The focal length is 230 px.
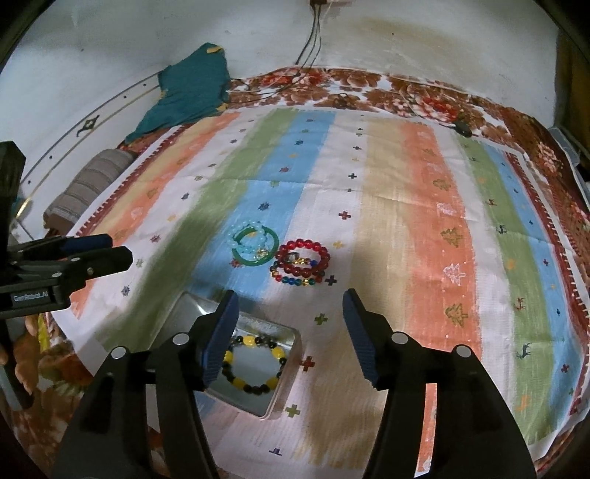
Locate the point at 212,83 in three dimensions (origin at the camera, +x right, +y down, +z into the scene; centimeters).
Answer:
(-37.3, -71.4, 80.1)

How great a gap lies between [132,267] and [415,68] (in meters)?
1.154

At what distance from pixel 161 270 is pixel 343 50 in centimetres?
102.2

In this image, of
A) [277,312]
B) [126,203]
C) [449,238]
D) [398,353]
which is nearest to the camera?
[398,353]

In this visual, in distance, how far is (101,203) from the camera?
502 millimetres

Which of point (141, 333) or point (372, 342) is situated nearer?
point (372, 342)

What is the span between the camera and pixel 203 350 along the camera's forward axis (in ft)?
0.238

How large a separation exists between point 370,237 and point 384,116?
0.495 m

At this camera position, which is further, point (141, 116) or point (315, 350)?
point (141, 116)

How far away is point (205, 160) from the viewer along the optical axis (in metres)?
0.529

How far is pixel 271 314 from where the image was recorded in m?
0.278

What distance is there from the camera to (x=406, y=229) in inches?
13.04

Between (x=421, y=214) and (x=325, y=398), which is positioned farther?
(x=421, y=214)

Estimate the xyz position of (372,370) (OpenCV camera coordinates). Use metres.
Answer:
(0.028, 0.047, 0.068)

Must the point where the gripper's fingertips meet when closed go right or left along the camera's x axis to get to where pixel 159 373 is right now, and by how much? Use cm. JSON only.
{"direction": "left", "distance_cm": 4.6}

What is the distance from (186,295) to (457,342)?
34.1 cm

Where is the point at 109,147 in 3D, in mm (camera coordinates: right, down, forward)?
(-869, -437, 732)

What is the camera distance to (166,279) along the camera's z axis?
1.044ft

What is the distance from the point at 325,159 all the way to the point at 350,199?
0.450 feet

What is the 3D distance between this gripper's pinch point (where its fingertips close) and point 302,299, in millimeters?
162

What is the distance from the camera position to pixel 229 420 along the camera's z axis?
181 mm

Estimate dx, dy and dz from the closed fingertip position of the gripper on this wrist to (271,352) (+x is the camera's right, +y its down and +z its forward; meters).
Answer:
(-0.027, 0.093, 0.111)

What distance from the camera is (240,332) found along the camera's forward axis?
26.0 centimetres

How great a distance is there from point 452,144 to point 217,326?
2.287 feet

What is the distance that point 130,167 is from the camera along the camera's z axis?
24.02 inches

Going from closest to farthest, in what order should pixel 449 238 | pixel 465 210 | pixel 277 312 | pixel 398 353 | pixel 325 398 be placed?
pixel 398 353 → pixel 325 398 → pixel 277 312 → pixel 449 238 → pixel 465 210

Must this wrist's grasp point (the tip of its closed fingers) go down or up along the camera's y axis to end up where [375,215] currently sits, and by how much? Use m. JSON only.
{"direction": "up", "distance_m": 0.078}
